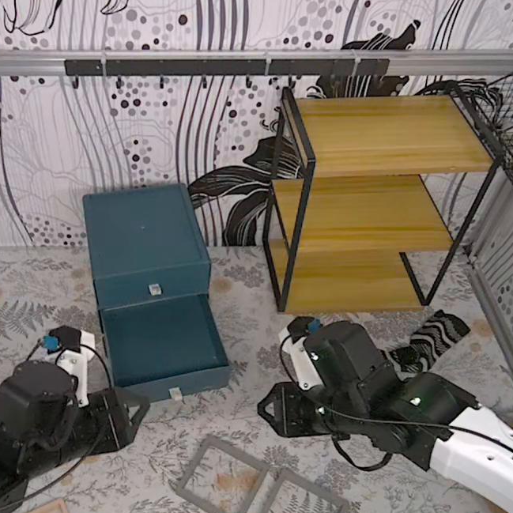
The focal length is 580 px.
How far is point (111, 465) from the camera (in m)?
0.934
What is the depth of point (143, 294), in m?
0.916
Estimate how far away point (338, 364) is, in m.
0.604
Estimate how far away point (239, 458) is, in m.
0.940
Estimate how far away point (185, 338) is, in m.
0.998
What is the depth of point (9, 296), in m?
1.155
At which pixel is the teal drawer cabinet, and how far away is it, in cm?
(128, 230), 96.6 cm
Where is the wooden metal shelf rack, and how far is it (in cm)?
(350, 195), 107.5 cm
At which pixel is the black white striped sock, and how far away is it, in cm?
(439, 329), 107.1 cm
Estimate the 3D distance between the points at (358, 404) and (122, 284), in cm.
44.8
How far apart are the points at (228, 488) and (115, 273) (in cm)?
38.0
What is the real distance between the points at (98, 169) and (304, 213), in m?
0.428
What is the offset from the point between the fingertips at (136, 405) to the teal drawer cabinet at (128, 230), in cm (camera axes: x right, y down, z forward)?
-2.8, -24.9, 24.1
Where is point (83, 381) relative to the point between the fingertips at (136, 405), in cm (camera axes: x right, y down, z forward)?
-5.3, -4.1, -8.4
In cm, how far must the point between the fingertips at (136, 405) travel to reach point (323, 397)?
22.8
